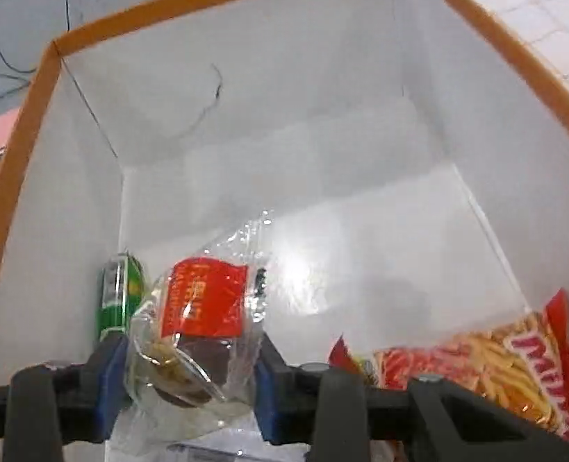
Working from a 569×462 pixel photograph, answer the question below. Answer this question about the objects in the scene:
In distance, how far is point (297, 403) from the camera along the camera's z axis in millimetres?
93

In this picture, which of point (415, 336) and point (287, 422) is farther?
point (415, 336)

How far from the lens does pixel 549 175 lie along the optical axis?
0.576 feet

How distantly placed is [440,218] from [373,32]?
11.9 cm

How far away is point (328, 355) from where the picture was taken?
0.758 ft

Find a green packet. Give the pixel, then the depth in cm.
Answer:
[119,286], 25.1 cm

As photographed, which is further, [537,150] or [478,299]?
[478,299]

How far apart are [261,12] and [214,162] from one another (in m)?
0.102

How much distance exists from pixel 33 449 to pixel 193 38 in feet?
0.865

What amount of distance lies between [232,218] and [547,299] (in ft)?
0.576

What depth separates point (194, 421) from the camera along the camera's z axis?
118mm

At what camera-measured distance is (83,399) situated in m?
0.089

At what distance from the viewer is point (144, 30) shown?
27.3 cm

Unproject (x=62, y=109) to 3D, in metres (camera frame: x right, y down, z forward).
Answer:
(-0.120, -0.067, 0.259)

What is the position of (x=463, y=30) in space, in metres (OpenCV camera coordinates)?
(0.081, -0.086, 0.207)

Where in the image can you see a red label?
(196, 328)

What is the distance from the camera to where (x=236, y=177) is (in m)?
0.317

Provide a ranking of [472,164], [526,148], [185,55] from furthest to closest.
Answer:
[185,55], [472,164], [526,148]

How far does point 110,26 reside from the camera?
26.7cm
